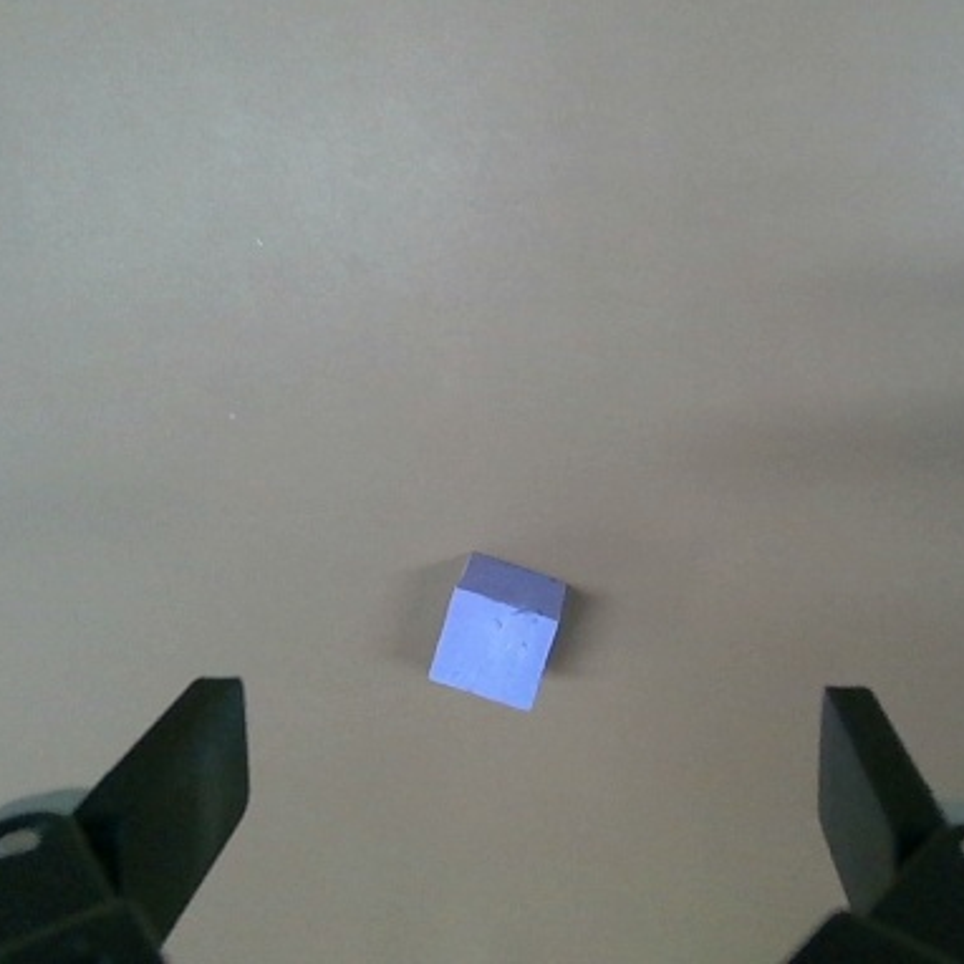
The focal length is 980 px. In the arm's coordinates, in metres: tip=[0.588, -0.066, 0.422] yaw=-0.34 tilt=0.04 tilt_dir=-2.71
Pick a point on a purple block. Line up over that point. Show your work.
Purple block: at (500, 624)
Spot straight below the gripper: (598, 391)
Offset right in the picture ≈ -0.057 m
Offset up in the picture ≈ -0.124 m
Picture right, in the arm's axes = (cos(yaw), sin(yaw)) = (cos(-0.34), sin(-0.34)) = (0.943, -0.333)
Picture up, in the arm's axes = (-sin(yaw), cos(yaw)) = (0.333, 0.943)
Move = offset right × picture right + offset up × picture up = -0.057 × (0.943, -0.333) + (-0.124) × (0.333, 0.943) = (-0.095, -0.098) m
Target = tip + move = (0.588, -0.066) + (-0.095, -0.098) = (0.493, -0.164) m
Length of the move = √((-0.095)² + (-0.098)²) = 0.136 m
Already lined up (within 0.02 m)? 0.136 ≥ 0.02, so no
